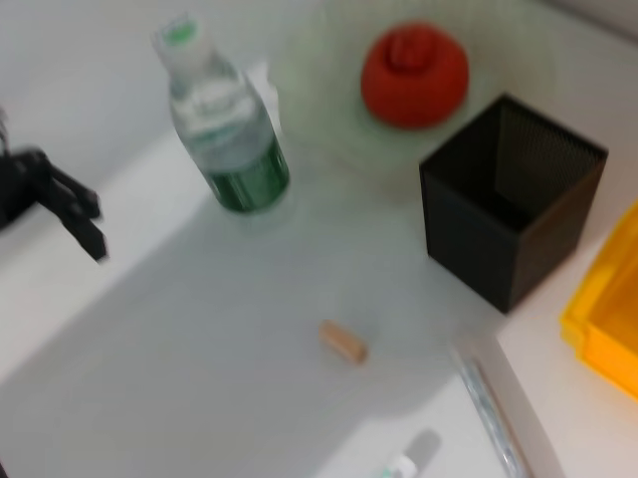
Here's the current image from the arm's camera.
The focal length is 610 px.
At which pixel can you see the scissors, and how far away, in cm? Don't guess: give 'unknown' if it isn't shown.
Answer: unknown
I'd like the distance from the camera to point 506,425. Give it in cm. A rough figure will do.
Answer: 36
Quick one: depth of the pen holder? Give it in cm. A rough figure will do. Don't guess: give 'unknown' if it isn't shown.
Answer: 42
